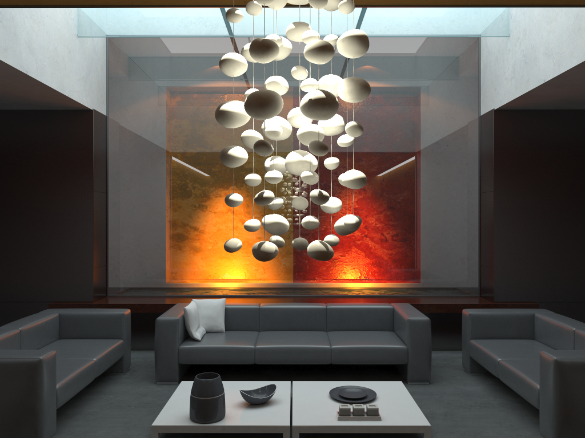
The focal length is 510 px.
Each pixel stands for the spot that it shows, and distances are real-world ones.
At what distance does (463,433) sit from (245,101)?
3.19m

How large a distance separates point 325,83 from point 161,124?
4788 millimetres

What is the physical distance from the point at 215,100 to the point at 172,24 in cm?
119

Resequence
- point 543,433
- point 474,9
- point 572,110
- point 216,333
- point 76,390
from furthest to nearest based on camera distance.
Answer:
point 572,110, point 474,9, point 216,333, point 76,390, point 543,433

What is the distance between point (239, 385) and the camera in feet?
14.9

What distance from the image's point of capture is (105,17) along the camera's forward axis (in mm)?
5848

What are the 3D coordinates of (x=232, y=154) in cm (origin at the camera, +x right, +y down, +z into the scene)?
(-25, -27, 212)

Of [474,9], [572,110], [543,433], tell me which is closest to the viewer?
[543,433]

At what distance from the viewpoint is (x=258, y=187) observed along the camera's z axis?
6.77 metres

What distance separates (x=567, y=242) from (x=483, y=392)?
2574 mm

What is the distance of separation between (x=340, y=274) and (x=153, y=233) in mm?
2557

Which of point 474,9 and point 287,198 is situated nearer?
point 474,9

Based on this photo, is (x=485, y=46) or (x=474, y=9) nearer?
(x=474, y=9)

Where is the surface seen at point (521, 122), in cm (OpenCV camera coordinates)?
(285, -120, 629)

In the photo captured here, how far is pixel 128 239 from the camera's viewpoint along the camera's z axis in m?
6.77

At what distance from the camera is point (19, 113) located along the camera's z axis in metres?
6.29

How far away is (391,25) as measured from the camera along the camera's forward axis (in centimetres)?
584

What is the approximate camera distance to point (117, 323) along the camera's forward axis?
530 cm

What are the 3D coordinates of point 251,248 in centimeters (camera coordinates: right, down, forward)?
(-55, 40, 677)

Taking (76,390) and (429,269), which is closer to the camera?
(76,390)

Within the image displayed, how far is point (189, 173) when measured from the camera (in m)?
6.77

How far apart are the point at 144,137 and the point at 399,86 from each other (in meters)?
3.48

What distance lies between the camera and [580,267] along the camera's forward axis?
6.28 meters
